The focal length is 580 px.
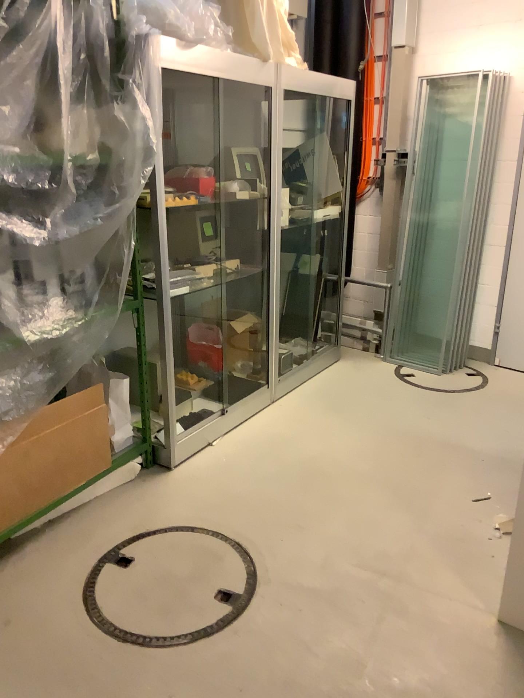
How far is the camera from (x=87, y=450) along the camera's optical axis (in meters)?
2.60

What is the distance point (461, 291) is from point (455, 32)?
1.83m

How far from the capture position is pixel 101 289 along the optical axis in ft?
8.28

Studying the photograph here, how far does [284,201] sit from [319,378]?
1.33 meters

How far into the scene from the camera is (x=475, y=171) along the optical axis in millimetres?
4098

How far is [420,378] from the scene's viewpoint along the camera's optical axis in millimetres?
4109

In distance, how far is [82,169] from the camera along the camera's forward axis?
7.39 feet

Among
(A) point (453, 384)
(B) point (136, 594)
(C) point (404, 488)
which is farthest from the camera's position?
(A) point (453, 384)

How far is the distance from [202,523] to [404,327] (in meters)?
2.92

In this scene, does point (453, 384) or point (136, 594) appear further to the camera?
point (453, 384)

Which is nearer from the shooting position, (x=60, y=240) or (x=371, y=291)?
(x=60, y=240)

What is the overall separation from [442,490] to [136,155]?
81.3 inches

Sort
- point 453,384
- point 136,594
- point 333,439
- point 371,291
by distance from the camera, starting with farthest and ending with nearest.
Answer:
point 371,291, point 453,384, point 333,439, point 136,594

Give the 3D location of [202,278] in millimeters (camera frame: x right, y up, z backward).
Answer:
(-318, 341, -3125)

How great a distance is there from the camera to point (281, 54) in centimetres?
328

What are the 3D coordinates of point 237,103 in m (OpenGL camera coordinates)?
(-0.17, 1.72, -4.18)

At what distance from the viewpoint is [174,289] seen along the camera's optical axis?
2.97 metres

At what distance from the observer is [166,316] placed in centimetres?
289

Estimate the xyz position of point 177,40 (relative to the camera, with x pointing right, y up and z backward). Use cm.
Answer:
(-37, 135, -259)

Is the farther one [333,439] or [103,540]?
[333,439]

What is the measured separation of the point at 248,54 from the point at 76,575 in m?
2.68

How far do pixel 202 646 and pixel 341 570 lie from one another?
0.62m

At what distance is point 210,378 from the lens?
369 cm
